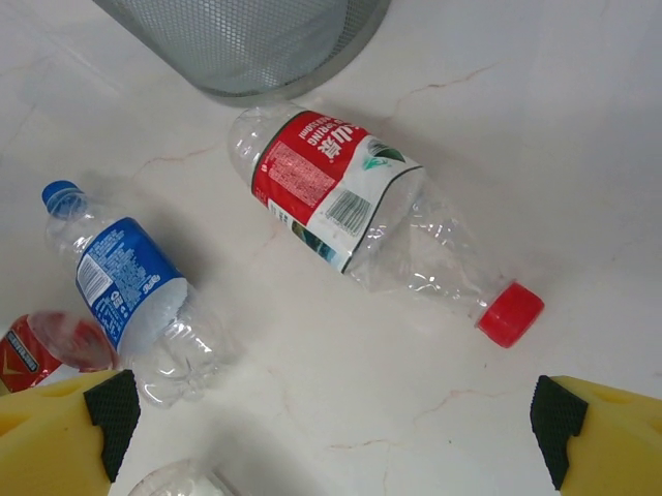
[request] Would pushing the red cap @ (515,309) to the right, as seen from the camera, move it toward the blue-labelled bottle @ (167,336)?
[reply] no
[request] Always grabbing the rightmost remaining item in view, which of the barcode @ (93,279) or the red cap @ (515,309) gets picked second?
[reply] the barcode
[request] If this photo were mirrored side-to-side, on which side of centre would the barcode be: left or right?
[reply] right
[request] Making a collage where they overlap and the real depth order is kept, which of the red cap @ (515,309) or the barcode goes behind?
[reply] the barcode
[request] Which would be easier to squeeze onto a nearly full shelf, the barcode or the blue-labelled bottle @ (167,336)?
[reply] the barcode
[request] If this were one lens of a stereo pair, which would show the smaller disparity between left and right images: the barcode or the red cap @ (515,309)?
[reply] the barcode
